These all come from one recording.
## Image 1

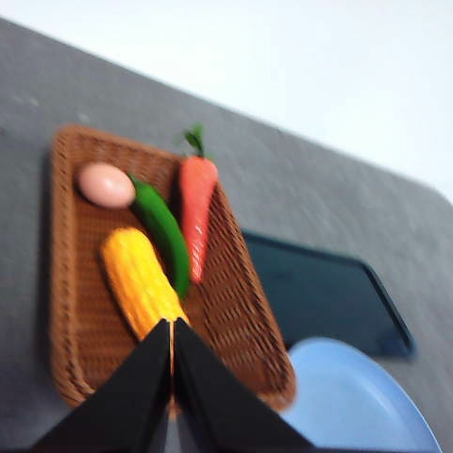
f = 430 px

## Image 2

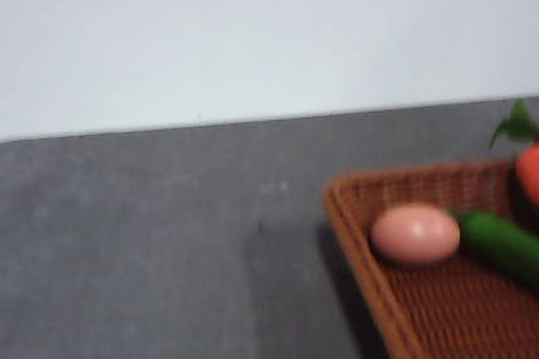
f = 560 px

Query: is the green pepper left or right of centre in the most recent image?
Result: Right
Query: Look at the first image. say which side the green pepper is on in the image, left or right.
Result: Left
